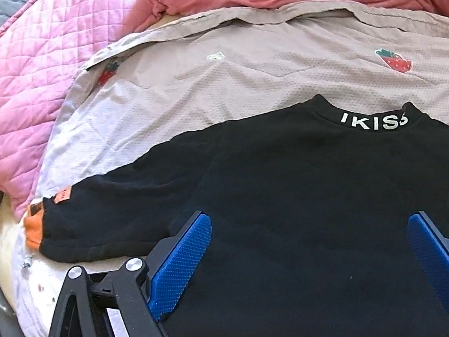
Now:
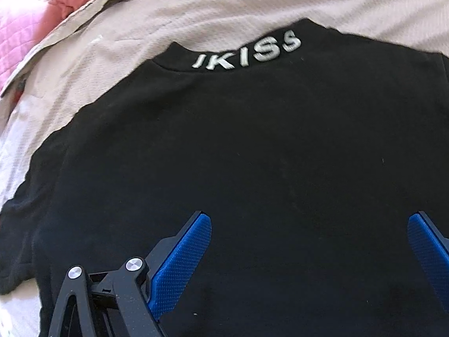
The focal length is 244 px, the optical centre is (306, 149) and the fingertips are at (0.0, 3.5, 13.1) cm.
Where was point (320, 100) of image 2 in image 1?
[421, 162]
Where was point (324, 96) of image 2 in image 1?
[422, 160]
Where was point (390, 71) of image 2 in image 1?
out of view
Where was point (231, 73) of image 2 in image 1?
[368, 133]
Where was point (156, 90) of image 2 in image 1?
[312, 129]
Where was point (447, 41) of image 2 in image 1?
out of view
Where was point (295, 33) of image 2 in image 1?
[405, 113]
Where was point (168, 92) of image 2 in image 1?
[323, 134]
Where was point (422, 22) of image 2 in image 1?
out of view
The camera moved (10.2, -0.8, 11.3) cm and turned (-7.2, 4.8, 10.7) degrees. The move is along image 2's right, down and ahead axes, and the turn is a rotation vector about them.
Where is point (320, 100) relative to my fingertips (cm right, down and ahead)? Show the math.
In image 1: (421, 162)
Lens distortion: too large to triangulate
Depth by eye ≈ 16.4 cm
Right of the camera = (x - centre x) · depth / focal length = (320 - 306) · 16.4 / 244 = 0.9 cm
Down from the camera = (y - centre y) · depth / focal length = (100 - 149) · 16.4 / 244 = -3.3 cm
Offset = (right, down, depth) - fingertips = (0.9, -3.3, 16.4) - (0.0, 3.5, 13.1) = (0.9, -6.8, 3.3) cm
Between the fingers? no
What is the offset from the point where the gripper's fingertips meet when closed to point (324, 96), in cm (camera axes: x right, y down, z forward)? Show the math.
In image 1: (422, 160)
Lens distortion: too large to triangulate
Depth by eye ≈ 16.5 cm
Right of the camera = (x - centre x) · depth / focal length = (324 - 306) · 16.5 / 244 = 1.2 cm
Down from the camera = (y - centre y) · depth / focal length = (96 - 149) · 16.5 / 244 = -3.6 cm
Offset = (right, down, depth) - fingertips = (1.2, -3.6, 16.5) - (0.0, 3.5, 13.1) = (1.2, -7.1, 3.4) cm
Between the fingers? no
